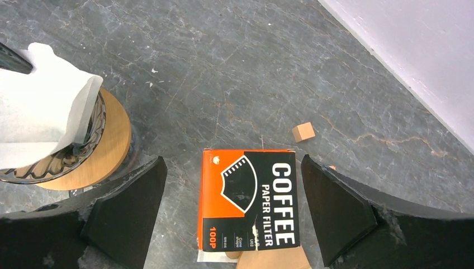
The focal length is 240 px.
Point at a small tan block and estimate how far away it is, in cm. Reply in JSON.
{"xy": [303, 132], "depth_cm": 39.3}
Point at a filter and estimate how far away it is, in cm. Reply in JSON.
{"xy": [39, 112], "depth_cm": 17.6}
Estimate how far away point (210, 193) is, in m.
0.32
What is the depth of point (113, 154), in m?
0.26
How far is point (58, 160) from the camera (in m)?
0.20
